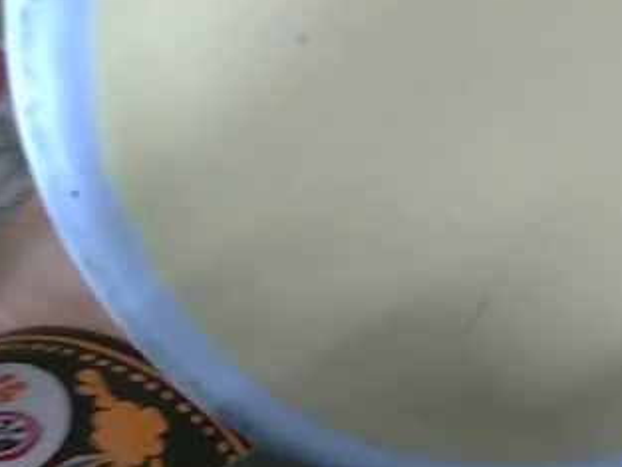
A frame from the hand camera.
Input: Point (28, 318) — depth? Measure in millimetres. Just the number.
Output: 233
Input: Work out how far point (396, 50) is from the camera's viewpoint. Measure in millimetres. Just the number.
Output: 67
Input: Judging from the image, how far is point (54, 239) from point (28, 318)? Measure in millimetres. Just the number.
Output: 27
Input: Judging by depth only, is point (54, 239) nearer to the viewer than point (175, 100)? (yes/no)
Output: no
Input: Depth of point (60, 390) from the viewer? Measure in millimetres. Just the number.
Output: 207
Input: How far is point (28, 24) from where the picture was taken? Measure in millimetres. Just the number.
Output: 73
